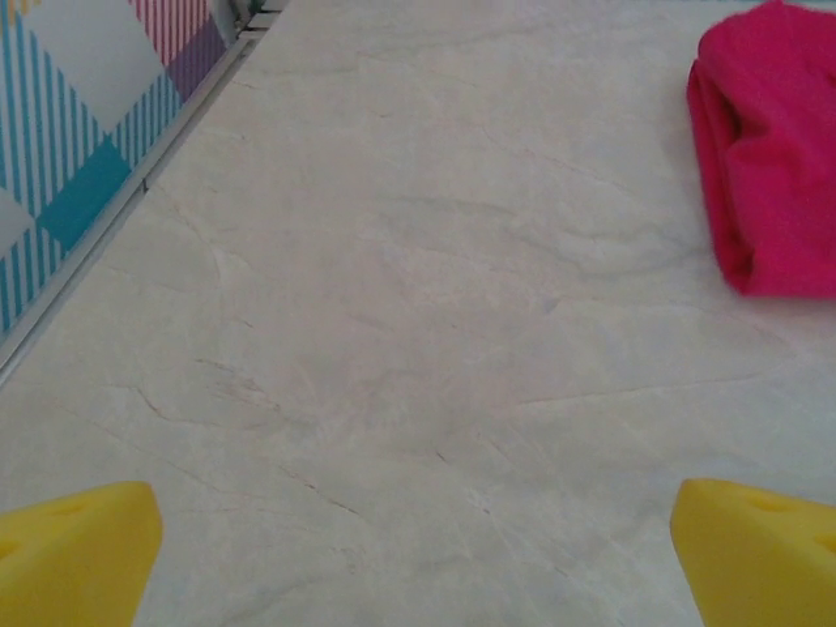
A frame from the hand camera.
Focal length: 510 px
The forward distance from the fingertips along the gripper's axis to the red cloth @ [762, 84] is 20.9 cm.
Laterally, the red cloth lies away from the gripper tips by 17.5 cm to the right.
